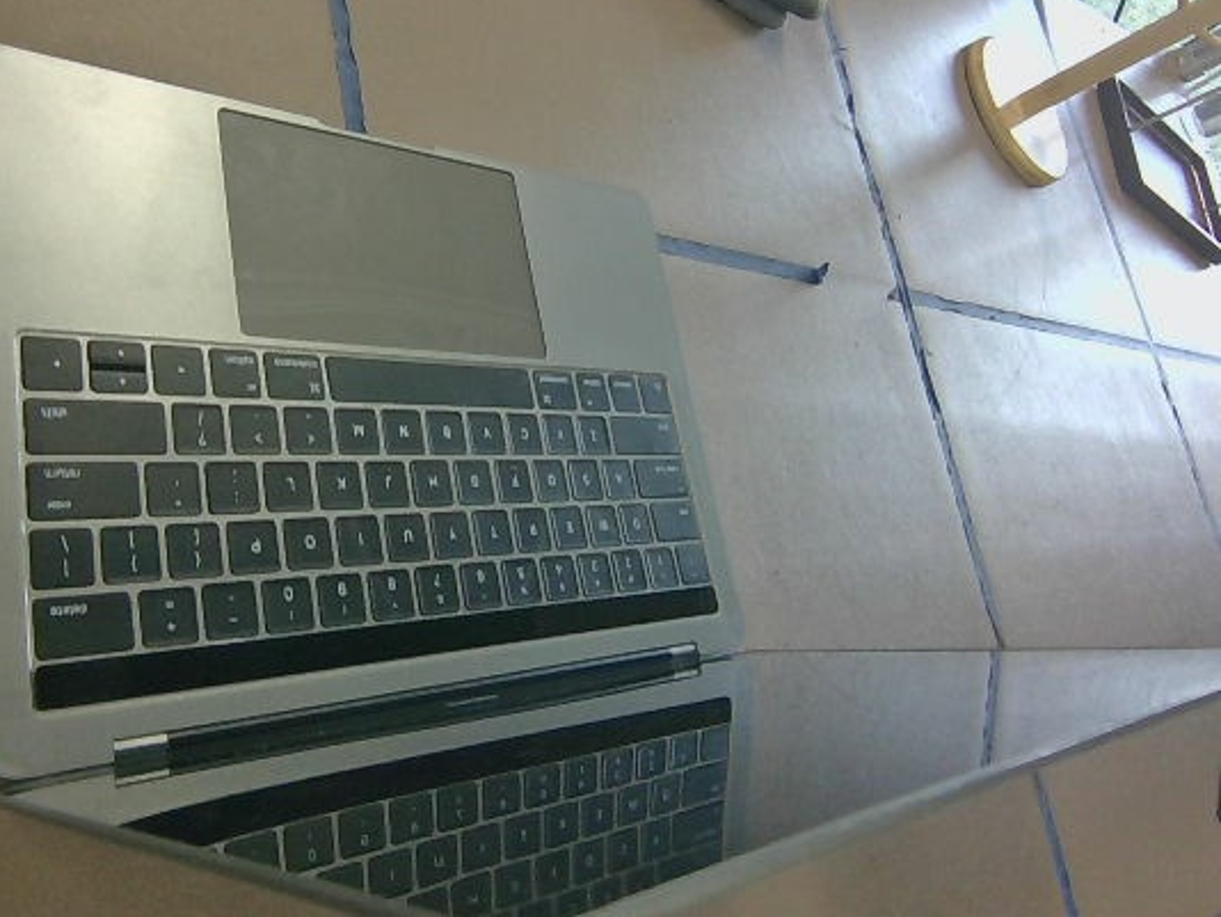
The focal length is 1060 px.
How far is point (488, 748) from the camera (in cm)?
35.6
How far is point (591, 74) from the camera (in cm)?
53.4
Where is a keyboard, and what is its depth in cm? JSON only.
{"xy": [248, 515], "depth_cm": 33.3}
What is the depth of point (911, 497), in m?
0.592
